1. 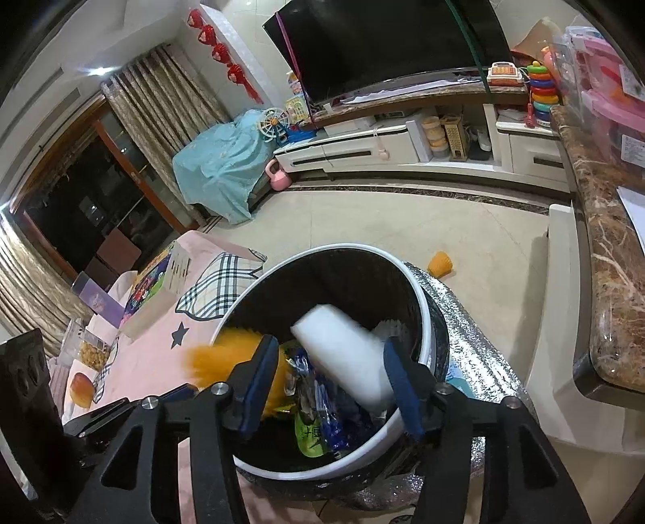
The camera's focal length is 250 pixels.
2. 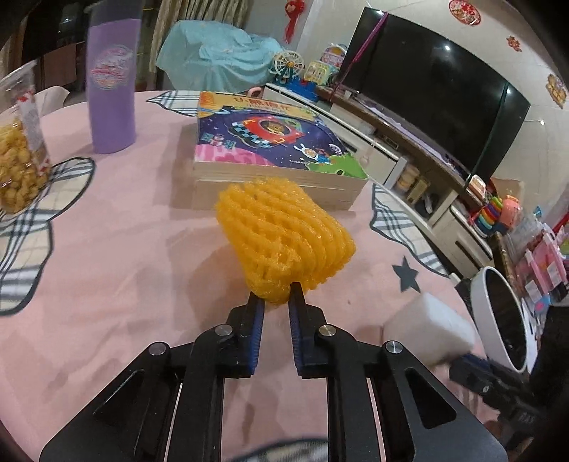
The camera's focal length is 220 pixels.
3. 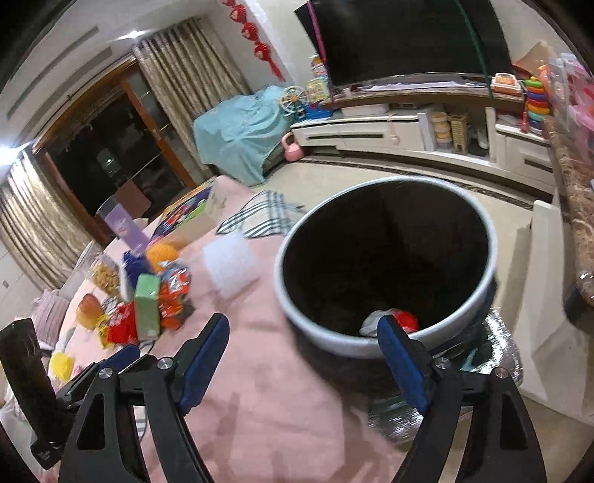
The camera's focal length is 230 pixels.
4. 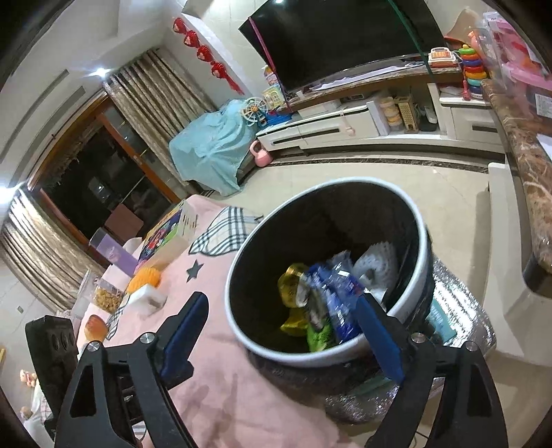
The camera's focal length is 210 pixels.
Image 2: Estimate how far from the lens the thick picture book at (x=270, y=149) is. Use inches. 7.4 inches
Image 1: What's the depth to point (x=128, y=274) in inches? 69.7 inches
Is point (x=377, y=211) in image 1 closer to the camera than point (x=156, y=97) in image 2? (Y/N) N
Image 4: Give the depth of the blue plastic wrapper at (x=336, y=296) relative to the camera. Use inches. 7.5 inches
